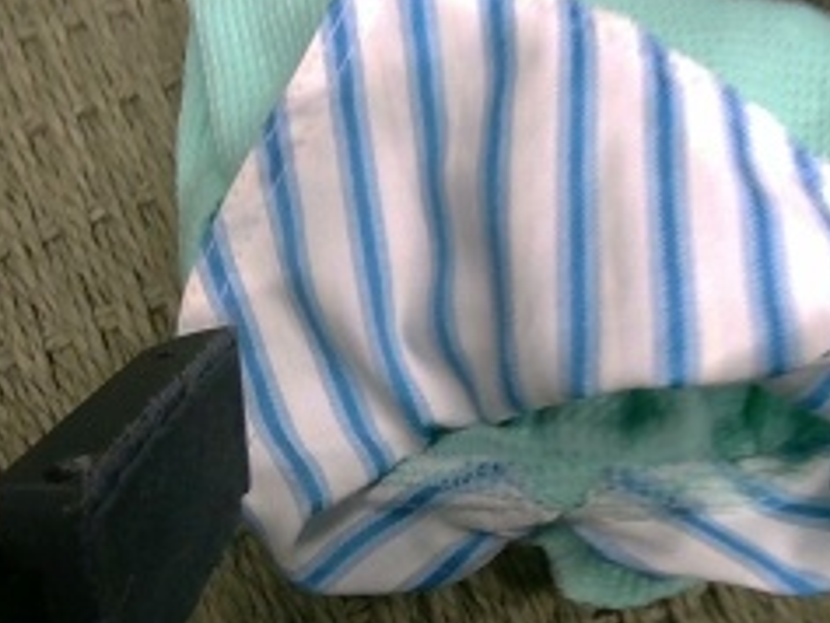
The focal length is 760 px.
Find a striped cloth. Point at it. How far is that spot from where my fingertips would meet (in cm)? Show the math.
Where the fingertips would meet: at (545, 365), depth ~ 11.2 cm
Striped cloth: at (530, 232), depth ~ 10.6 cm
Forward = object depth - fingertip depth = 10.6 - 11.2 = -0.6 cm
Right of the fingertips ~ -0.3 cm
Down from the fingertips ~ -1.9 cm
Straight-line distance = sqrt(forward**2 + right**2 + down**2) = sqrt((-0.6)**2 + (-0.3)**2 + (-1.9)**2) = 2.0 cm
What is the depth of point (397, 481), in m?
0.119
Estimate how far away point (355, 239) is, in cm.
11.6
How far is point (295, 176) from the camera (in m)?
0.117
